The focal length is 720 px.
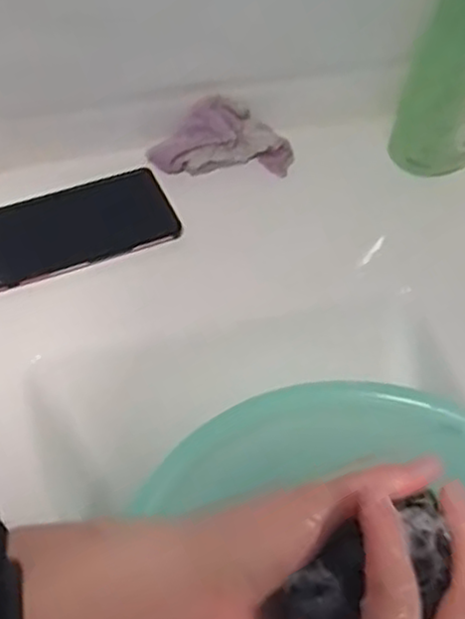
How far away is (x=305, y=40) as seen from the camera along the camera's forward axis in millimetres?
678

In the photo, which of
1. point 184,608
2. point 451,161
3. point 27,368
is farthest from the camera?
point 451,161

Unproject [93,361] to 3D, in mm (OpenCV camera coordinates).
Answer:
(-110, 42, 564)

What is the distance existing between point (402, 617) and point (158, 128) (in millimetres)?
504

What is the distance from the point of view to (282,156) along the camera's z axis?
667 millimetres

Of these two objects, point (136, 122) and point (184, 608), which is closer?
point (184, 608)

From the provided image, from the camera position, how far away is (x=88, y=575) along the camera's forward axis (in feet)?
0.91

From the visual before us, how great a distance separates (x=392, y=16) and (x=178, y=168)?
232mm

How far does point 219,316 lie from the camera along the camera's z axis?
1.961 ft

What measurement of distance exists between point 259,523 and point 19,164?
45.2cm

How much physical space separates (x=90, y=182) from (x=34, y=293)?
0.402 feet

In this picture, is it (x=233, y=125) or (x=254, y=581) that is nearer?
(x=254, y=581)

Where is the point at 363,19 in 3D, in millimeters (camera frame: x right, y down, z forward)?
(115, -256, 670)

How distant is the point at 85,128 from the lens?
639mm

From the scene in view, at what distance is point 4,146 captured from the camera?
626 mm

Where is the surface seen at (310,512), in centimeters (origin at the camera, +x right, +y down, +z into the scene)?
(3.3, 8.7, 30.1)

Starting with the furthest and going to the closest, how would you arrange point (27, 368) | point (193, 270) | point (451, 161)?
point (451, 161) > point (193, 270) > point (27, 368)

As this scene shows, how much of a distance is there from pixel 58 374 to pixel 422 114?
0.39 m

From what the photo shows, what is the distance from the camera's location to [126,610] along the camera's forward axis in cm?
28.0

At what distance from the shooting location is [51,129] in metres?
0.63

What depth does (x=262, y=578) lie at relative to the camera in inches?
11.68

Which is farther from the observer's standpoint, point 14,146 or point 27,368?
point 14,146

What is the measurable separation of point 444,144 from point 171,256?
0.27m
